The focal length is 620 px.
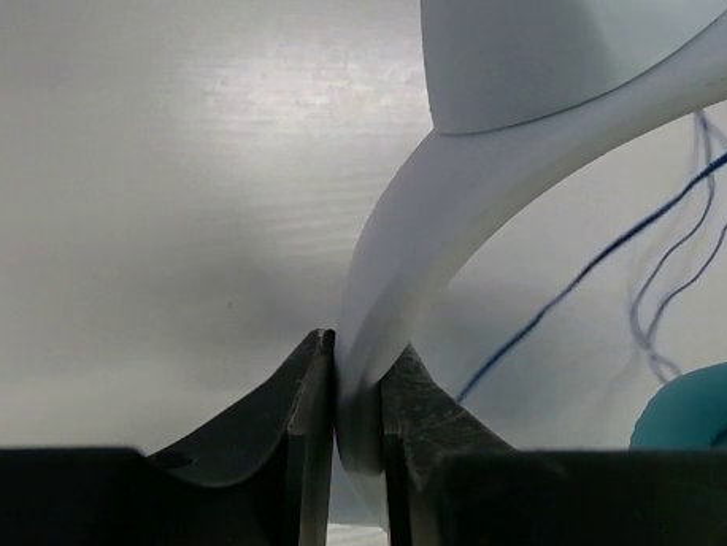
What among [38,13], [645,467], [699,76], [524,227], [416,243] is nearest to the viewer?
[645,467]

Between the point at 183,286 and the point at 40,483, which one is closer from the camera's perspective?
the point at 40,483

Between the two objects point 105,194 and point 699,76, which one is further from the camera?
point 105,194

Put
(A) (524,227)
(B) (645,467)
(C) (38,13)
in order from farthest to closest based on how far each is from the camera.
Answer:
1. (A) (524,227)
2. (C) (38,13)
3. (B) (645,467)

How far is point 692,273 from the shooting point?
29.1 centimetres

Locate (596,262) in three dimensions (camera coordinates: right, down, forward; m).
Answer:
(0.104, -0.005, 0.273)

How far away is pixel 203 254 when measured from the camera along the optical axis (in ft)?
0.73

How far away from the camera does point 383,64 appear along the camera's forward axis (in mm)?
242

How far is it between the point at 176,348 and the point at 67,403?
0.04 metres

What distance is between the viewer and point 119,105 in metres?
0.21

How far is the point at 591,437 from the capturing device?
273 millimetres

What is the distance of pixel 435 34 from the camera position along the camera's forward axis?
95 millimetres

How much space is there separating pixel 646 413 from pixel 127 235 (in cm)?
17.6

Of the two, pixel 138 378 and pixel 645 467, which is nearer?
pixel 645 467

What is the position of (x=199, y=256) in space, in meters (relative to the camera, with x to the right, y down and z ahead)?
(-0.058, -0.006, 0.221)

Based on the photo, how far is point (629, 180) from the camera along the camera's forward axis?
27.9 cm

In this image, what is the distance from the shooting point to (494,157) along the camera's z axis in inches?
3.56

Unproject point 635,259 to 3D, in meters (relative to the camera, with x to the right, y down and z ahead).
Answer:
(0.125, -0.006, 0.280)

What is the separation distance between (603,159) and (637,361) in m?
0.09

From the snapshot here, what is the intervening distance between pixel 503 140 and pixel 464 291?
166 mm

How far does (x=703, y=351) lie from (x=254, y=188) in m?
0.23

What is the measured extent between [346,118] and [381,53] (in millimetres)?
30

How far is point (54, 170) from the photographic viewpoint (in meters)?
0.21
